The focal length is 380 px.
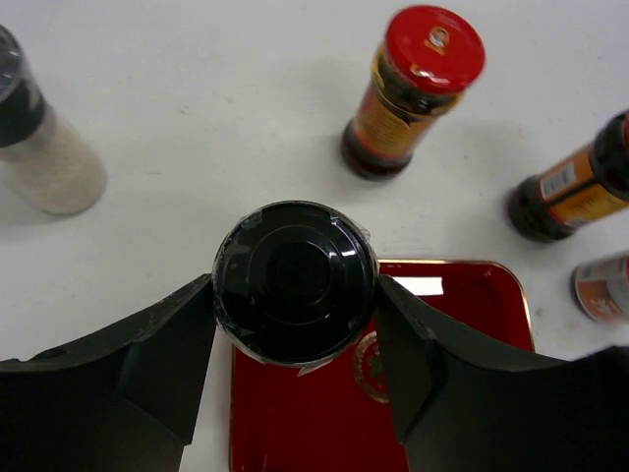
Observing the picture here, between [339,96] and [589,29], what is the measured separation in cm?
35.2

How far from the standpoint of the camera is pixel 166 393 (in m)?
0.097

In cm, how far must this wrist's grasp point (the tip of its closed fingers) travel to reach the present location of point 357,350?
17.2

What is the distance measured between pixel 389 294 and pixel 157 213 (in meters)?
0.246

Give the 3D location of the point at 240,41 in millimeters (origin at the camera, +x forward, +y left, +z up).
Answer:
(379, 67, 199)

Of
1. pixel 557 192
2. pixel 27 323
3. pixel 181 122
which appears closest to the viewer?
pixel 27 323

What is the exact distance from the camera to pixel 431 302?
32.3cm

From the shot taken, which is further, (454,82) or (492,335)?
(492,335)

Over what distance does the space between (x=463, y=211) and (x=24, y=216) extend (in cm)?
37.2

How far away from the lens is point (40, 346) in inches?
10.60

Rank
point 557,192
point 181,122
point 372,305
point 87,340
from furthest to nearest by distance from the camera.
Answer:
point 181,122
point 557,192
point 372,305
point 87,340

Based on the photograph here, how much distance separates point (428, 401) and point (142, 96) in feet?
1.165

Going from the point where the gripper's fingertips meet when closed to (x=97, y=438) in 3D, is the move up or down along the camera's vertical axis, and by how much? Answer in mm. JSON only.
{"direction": "down", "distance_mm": 19}

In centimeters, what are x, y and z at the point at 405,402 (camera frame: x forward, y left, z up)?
(10.1, -2.6, -4.2)

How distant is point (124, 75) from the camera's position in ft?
1.138

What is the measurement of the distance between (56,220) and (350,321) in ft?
0.899

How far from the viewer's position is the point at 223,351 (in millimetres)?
288

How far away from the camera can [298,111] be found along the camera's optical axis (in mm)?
364

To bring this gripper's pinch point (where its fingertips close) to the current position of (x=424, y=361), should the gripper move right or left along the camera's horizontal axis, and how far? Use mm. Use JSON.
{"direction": "right", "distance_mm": 30}

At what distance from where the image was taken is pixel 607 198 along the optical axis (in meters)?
0.275

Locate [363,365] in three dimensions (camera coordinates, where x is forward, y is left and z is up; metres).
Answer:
(0.298, -0.044, -0.096)

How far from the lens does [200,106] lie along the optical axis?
1.145 ft

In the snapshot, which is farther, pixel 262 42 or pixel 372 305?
pixel 262 42

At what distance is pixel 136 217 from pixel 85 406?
26.9 cm

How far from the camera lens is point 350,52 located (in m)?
0.396

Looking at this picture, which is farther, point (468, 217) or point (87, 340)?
point (468, 217)

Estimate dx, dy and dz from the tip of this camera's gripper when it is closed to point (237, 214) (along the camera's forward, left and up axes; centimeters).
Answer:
(17.3, 5.4, 3.9)
